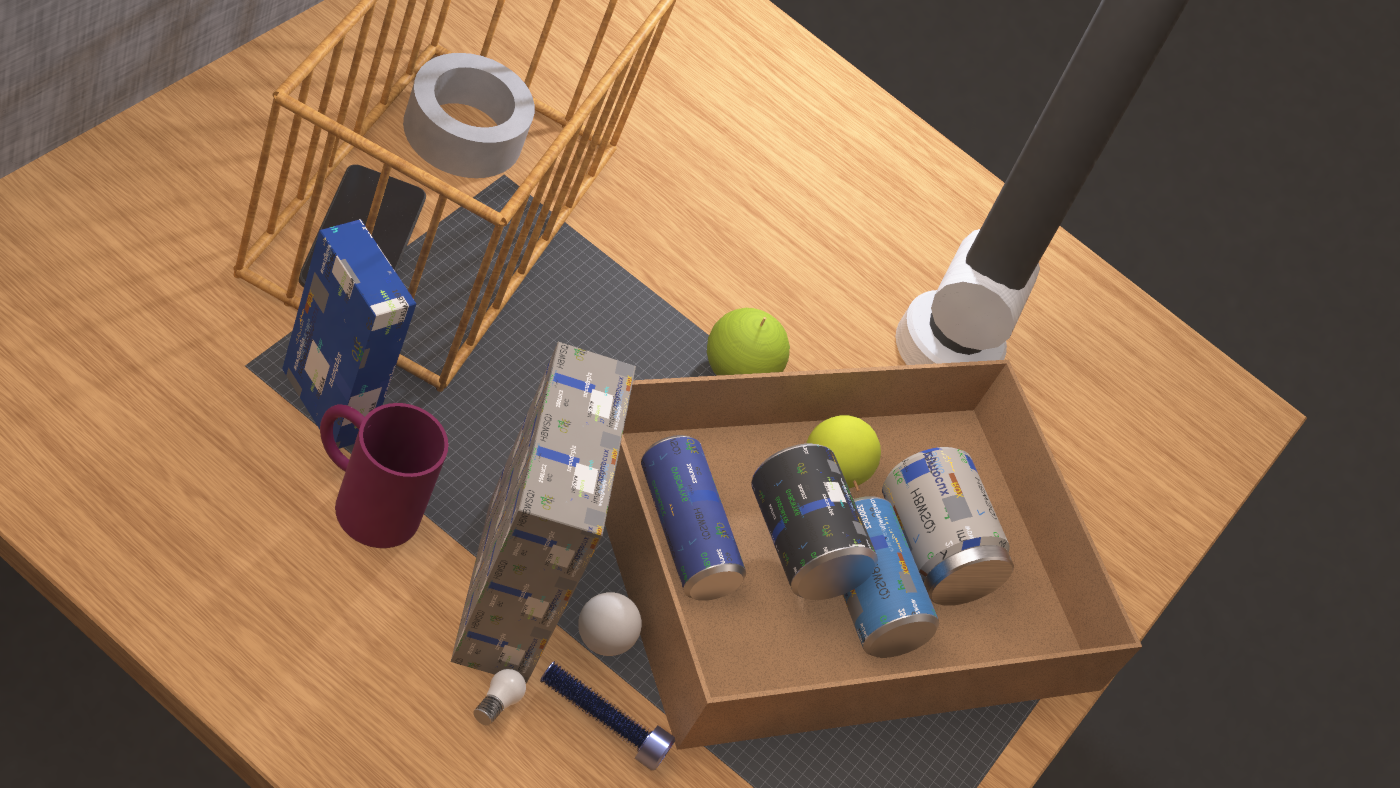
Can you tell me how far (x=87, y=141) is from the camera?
5.804 feet

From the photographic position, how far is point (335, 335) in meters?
1.589

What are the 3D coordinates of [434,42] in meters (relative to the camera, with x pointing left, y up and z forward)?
(0.253, 0.335, 1.957)

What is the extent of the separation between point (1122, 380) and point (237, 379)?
2.809ft

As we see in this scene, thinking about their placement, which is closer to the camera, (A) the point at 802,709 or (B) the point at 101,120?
(A) the point at 802,709

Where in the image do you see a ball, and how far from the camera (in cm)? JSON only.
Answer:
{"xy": [609, 624], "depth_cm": 158.5}

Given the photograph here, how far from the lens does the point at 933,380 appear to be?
1841 mm

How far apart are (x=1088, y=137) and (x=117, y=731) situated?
1169mm

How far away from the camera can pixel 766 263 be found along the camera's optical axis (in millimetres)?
1943

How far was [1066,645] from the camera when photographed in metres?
1.773

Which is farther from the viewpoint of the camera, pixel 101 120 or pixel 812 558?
pixel 101 120

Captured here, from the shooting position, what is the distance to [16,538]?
1.519 metres

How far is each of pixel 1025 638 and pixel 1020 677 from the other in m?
0.089

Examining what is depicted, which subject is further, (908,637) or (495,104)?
(495,104)

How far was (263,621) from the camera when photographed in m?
1.543

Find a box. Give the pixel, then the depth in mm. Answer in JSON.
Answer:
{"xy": [545, 512], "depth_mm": 1421}

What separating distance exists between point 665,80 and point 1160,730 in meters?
1.089

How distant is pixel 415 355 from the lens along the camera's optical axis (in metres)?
1.742

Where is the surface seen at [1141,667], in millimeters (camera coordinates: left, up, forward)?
(-565, -350, 2626)
